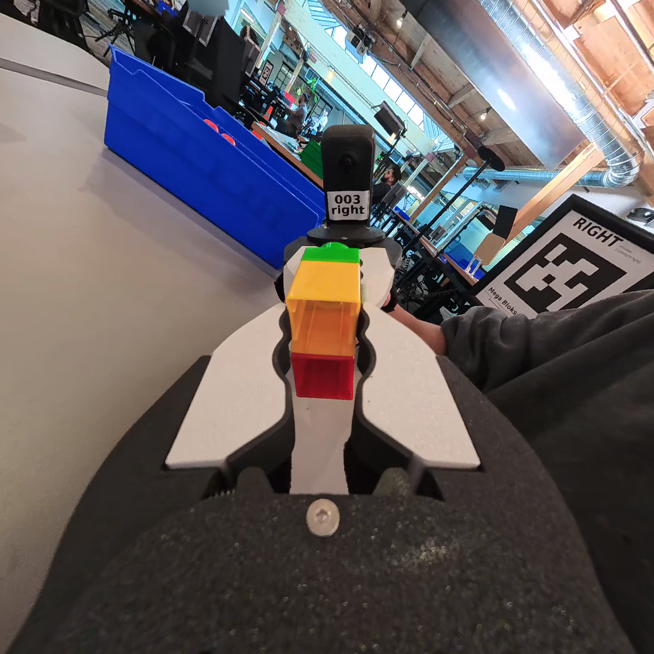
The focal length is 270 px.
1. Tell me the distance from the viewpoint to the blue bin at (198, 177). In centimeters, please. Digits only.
35.1
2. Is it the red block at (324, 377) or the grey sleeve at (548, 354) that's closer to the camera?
red block
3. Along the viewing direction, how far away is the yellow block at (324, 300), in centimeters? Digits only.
11.6
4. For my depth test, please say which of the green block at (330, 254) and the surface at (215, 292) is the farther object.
surface at (215, 292)
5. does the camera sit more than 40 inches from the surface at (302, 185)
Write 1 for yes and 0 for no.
0
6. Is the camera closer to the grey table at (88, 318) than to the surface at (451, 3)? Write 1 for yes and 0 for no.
1
